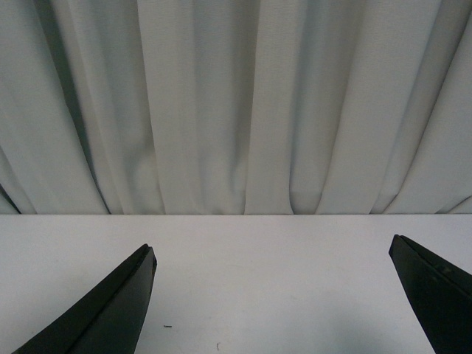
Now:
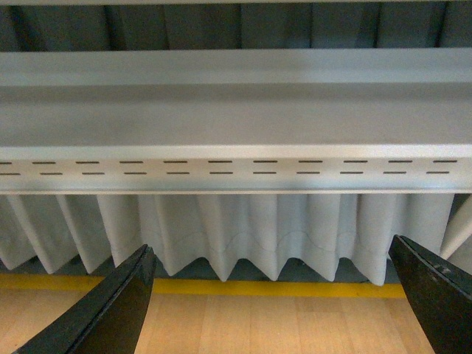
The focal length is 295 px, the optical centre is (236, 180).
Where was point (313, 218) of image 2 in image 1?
hidden
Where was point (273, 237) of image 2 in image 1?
hidden
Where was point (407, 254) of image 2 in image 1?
on the gripper
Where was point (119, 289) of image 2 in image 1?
on the gripper
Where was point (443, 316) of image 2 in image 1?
on the gripper
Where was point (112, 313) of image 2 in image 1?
on the gripper
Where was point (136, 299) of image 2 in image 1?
on the gripper
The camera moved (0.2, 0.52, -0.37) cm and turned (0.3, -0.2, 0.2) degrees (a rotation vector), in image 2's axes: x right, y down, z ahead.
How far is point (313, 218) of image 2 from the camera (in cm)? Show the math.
Match in image 1: hidden, so can't triangulate
Estimated depth: about 75.1 cm
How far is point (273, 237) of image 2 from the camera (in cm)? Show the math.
Match in image 1: hidden, so can't triangulate
Estimated depth: about 76.0 cm
